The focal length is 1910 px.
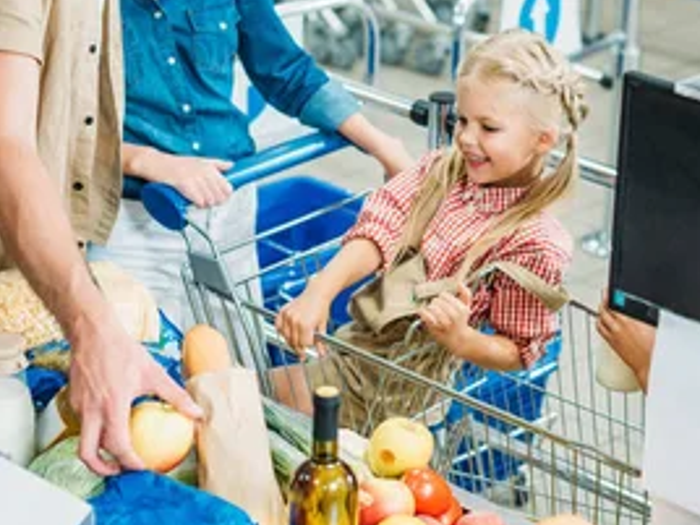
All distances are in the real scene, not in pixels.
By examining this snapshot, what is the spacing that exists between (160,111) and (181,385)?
1.15 m

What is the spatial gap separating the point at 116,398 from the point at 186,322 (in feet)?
4.80

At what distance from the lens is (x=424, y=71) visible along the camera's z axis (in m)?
7.35

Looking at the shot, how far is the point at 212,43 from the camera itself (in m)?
3.52

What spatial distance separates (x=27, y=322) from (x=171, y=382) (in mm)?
408

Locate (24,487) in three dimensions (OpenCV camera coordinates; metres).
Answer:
(-0.34, 0.23, 2.04)

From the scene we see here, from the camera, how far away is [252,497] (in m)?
2.21

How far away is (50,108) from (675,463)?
1272mm

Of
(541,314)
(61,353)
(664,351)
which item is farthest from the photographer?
(541,314)

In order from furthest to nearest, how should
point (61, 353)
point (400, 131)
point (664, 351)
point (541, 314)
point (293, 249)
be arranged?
point (400, 131) → point (293, 249) → point (541, 314) → point (61, 353) → point (664, 351)

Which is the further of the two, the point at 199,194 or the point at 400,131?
the point at 400,131

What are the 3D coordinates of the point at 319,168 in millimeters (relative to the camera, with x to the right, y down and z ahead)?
(-101, -317, 6444)

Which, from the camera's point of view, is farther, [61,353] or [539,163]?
[539,163]

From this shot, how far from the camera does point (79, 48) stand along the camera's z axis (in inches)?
114

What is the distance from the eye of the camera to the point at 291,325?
9.27ft

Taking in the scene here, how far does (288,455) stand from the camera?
2281 mm

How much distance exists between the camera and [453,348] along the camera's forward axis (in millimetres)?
2932

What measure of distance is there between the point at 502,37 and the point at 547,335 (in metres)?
0.53

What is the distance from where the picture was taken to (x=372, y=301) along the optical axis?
124 inches

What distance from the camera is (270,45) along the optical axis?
360 centimetres

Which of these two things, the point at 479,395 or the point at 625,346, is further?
the point at 479,395

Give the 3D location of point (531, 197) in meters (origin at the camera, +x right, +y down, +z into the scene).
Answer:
(0.30, -0.11, 3.17)

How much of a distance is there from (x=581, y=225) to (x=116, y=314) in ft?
12.6
